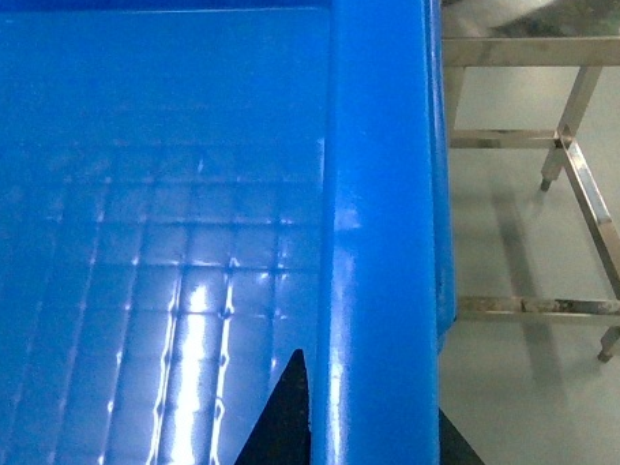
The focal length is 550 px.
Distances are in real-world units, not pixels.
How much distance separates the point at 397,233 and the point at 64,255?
0.208 meters

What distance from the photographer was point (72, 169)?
0.864ft

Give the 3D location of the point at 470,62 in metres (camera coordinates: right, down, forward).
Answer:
(0.213, -0.226, 0.732)

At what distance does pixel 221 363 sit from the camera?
0.241 metres

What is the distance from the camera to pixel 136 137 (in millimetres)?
269

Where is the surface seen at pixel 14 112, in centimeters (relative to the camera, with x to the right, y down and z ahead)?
(-15.8, -6.4, 28.5)

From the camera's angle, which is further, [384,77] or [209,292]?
[209,292]

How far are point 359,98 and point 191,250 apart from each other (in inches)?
6.86

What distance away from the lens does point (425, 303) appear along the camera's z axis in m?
0.074

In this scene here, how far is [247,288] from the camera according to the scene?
246 mm

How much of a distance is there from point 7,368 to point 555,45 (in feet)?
2.392

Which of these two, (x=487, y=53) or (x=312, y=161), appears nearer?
(x=312, y=161)

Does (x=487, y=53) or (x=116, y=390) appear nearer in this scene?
(x=116, y=390)

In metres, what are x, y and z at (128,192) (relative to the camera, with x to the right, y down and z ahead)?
(-0.086, -0.019, 0.255)

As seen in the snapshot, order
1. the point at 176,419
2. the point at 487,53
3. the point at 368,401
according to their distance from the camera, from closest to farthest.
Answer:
the point at 368,401 < the point at 176,419 < the point at 487,53

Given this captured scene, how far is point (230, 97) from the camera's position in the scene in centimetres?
28.0

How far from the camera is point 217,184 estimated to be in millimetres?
257

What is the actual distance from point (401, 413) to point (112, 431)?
0.188 metres

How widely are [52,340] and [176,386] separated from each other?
2.24 inches

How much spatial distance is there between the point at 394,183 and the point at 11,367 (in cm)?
22.0

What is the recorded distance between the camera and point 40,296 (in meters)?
0.238

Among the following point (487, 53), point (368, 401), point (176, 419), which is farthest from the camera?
point (487, 53)

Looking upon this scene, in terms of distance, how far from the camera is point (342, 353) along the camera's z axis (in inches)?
2.85
